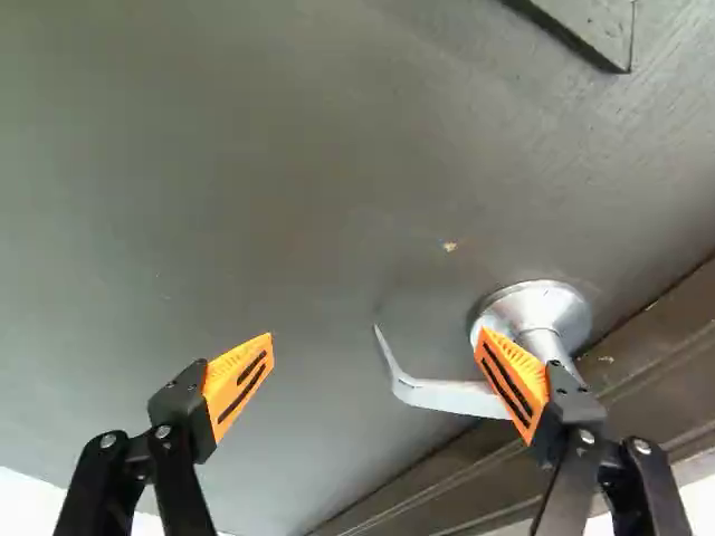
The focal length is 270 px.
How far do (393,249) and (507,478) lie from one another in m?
0.249

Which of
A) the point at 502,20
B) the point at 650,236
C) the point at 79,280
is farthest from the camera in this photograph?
the point at 79,280

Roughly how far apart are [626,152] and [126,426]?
623mm

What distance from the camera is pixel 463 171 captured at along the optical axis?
167mm

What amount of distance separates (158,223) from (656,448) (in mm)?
309

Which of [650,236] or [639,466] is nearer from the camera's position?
[639,466]

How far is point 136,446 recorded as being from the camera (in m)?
0.102

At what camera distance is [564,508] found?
0.079m

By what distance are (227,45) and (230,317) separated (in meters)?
0.204

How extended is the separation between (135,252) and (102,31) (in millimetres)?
147

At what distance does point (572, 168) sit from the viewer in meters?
0.161

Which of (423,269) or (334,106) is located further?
(423,269)

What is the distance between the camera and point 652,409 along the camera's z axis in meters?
0.174

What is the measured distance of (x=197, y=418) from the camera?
0.112 m

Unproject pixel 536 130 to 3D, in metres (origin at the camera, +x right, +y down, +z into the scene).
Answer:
(0.098, -0.087, 0.151)

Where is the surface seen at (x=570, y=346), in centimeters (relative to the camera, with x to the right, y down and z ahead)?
(16.5, 5.3, 21.3)

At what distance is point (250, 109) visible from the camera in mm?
158

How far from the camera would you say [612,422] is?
0.626ft

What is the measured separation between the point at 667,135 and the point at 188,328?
0.393 meters

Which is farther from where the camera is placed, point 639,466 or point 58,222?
point 58,222

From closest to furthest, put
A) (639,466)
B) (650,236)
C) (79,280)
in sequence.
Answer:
(639,466) → (650,236) → (79,280)

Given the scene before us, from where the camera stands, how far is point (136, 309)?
0.253m

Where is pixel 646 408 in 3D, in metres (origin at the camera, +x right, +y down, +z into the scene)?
(0.194, 0.088, 0.177)
